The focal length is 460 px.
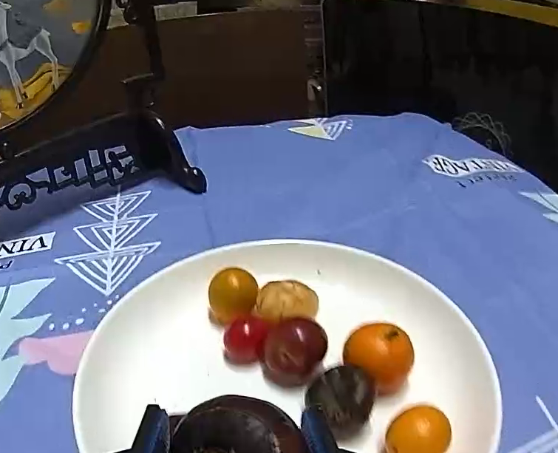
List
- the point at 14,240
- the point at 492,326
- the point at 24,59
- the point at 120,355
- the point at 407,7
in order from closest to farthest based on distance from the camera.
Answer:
1. the point at 120,355
2. the point at 492,326
3. the point at 24,59
4. the point at 14,240
5. the point at 407,7

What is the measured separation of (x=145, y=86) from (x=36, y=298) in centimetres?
27.5

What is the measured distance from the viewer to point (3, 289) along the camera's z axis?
0.36 meters

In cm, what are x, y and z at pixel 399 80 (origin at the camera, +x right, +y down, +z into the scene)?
(33.4, -41.1, 118.7)

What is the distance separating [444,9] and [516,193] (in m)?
0.85

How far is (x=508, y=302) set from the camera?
1.131 ft

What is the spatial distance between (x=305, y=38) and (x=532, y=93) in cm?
74.6

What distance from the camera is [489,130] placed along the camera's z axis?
1.28 metres

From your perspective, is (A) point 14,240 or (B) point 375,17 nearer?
(A) point 14,240

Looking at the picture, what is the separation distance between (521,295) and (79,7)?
1.653 ft

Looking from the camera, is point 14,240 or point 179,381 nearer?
point 179,381

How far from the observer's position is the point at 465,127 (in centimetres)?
126.5

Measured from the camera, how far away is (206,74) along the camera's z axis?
115.6cm

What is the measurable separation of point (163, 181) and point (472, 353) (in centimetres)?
41.2

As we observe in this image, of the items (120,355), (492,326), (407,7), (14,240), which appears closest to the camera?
(120,355)

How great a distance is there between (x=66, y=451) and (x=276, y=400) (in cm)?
13.5

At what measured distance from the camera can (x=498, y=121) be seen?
1.27 meters

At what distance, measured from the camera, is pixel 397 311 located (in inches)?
12.52

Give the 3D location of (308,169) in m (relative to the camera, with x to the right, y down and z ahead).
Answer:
(0.037, -0.071, 0.558)

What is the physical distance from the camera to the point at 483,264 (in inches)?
15.19

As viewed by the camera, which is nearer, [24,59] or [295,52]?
[24,59]

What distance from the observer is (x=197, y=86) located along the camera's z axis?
1165 millimetres

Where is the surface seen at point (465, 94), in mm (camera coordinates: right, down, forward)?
(550, -403, 1227)
